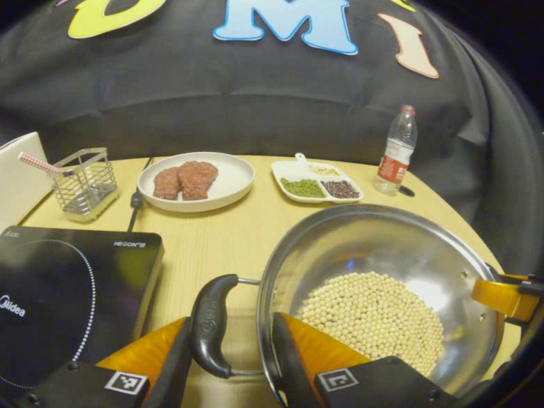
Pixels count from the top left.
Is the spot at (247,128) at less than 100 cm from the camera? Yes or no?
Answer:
yes
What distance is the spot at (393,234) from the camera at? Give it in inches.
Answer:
9.6
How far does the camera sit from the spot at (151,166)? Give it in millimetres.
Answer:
412
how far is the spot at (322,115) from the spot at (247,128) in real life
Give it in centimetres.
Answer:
20.8
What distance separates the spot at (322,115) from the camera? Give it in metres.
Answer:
0.556
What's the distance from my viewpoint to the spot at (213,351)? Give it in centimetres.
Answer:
9.7
